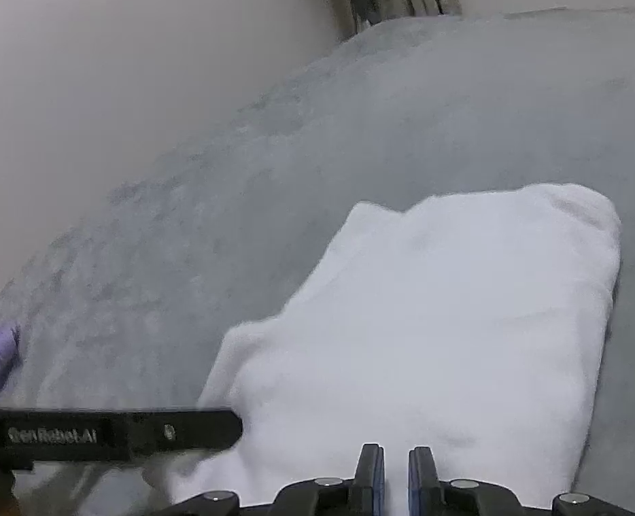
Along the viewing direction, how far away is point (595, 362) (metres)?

About 0.178 metres.

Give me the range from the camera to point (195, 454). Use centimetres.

I'd say 21.3 centimetres.

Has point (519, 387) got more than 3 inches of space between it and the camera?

yes

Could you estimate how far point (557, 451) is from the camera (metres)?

Approximately 0.133 metres.

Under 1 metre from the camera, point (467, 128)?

yes

